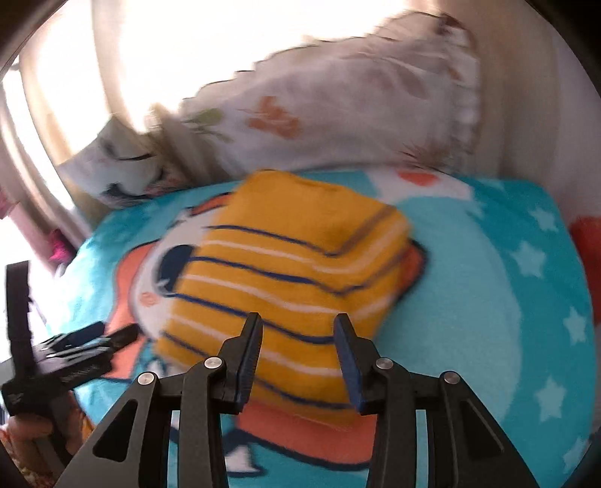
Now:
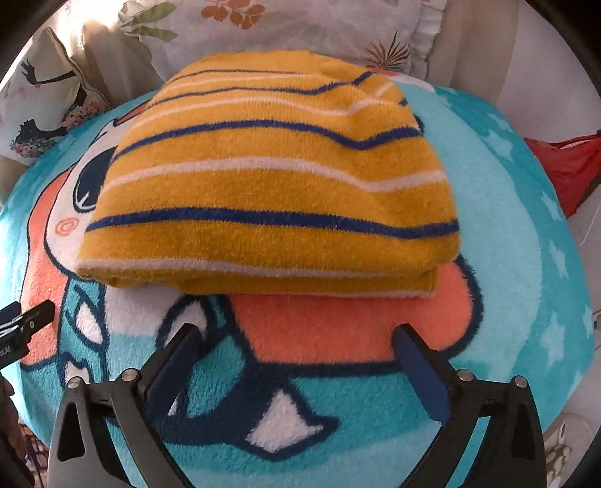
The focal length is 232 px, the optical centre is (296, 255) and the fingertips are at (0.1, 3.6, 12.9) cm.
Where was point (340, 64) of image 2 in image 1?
[344, 216]
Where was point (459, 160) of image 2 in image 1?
[465, 297]
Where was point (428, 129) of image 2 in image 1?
[434, 266]
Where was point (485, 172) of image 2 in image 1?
[490, 309]
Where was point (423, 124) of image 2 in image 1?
[431, 260]
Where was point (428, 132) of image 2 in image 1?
[432, 270]
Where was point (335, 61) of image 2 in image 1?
[343, 209]
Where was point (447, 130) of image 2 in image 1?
[461, 259]
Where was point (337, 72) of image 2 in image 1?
[334, 232]
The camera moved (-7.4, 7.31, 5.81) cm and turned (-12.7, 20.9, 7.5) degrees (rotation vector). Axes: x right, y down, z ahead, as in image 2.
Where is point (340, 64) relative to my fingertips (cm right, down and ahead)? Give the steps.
Match in image 1: (344, 216)
Lens distortion: too large to triangulate
Depth ≈ 14.0 cm
Right of the camera ≈ 3.7 cm
Down from the camera ≈ -15.8 cm
Offset = (right, down, depth) - fingertips = (3.7, -15.8, 14.0) - (0.1, 3.6, 12.9) = (3.6, -19.4, 1.1) cm
Between the fingers? no
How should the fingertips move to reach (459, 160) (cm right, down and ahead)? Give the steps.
Match in image 1: (465, 297)
Lens distortion: too large to triangulate
Depth ≈ 15.7 cm
Right of the camera ≈ 14.7 cm
Down from the camera ≈ -8.6 cm
Offset = (right, down, depth) - fingertips = (14.7, -8.6, 15.7) - (0.1, 3.6, 12.9) = (14.6, -12.2, 2.8) cm
Between the fingers? no
